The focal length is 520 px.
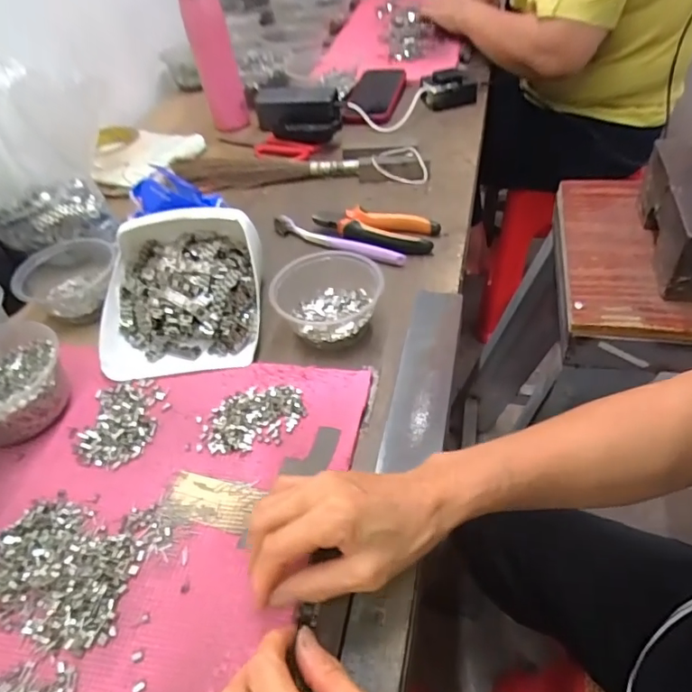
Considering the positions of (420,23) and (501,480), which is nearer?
(501,480)

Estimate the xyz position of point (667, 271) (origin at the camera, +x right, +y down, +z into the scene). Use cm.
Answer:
(33.2, -7.7, 53.6)

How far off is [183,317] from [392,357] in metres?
0.207

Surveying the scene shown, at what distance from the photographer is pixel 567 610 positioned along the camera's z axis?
530 millimetres

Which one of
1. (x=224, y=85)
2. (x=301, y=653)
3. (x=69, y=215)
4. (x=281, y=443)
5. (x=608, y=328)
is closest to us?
(x=301, y=653)

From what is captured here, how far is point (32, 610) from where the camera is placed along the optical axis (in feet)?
1.134

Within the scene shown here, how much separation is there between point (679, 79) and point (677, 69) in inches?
1.23

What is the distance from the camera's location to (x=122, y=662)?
318 mm

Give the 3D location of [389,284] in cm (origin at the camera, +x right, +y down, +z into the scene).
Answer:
(4.6, -6.4, 55.5)

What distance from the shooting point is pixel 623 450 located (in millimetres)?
333

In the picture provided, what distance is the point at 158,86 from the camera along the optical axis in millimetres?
1035

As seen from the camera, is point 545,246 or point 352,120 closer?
point 545,246

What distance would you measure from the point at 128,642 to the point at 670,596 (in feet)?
1.559

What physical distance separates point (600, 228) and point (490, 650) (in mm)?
764

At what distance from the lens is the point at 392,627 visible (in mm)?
326

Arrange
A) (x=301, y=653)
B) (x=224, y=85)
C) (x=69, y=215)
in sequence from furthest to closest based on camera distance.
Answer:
(x=224, y=85), (x=69, y=215), (x=301, y=653)

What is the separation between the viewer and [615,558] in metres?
0.515

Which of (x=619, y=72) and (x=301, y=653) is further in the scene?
(x=619, y=72)

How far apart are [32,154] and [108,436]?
0.375 meters

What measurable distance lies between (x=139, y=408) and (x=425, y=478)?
0.891 feet

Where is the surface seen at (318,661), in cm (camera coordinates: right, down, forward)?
(-1.5, 17.4, 27.8)

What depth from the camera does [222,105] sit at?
890 mm

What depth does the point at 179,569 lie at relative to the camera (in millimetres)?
357
